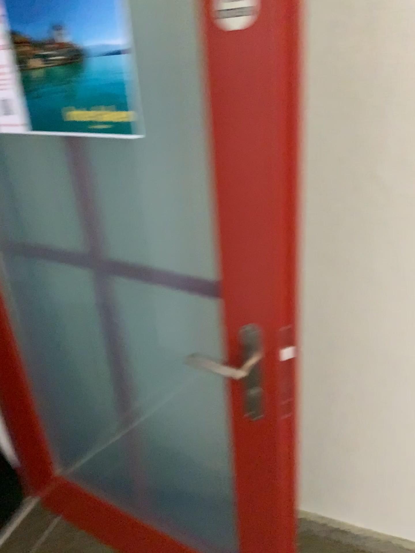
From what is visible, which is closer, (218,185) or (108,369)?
(218,185)

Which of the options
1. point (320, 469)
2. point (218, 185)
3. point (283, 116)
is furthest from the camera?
point (320, 469)

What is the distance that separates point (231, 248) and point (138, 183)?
67 centimetres

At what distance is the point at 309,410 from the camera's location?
1460mm

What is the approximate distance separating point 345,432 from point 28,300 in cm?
106

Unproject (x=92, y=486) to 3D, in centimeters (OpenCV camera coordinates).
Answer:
(-39, 74, 160)

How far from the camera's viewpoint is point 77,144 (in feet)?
3.42

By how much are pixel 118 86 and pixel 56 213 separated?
0.38m

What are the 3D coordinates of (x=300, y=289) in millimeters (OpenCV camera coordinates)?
(256, 52, 1264)

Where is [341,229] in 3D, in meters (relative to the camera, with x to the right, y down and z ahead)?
(0.34, -0.10, 1.16)

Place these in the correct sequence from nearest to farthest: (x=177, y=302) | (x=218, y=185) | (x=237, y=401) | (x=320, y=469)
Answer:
(x=218, y=185), (x=237, y=401), (x=177, y=302), (x=320, y=469)

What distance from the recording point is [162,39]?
1158 millimetres

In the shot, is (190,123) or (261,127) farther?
(190,123)

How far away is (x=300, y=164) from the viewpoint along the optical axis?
1.07m

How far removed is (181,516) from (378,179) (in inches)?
45.0

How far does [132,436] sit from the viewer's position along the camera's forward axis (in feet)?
4.58

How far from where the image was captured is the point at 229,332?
0.89 meters

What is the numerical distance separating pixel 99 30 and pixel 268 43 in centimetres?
37

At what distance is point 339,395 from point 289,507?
42 cm

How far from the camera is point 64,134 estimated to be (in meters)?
0.96

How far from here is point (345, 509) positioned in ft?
5.17

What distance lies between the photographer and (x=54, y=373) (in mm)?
1501

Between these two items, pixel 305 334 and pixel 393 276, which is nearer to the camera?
pixel 393 276
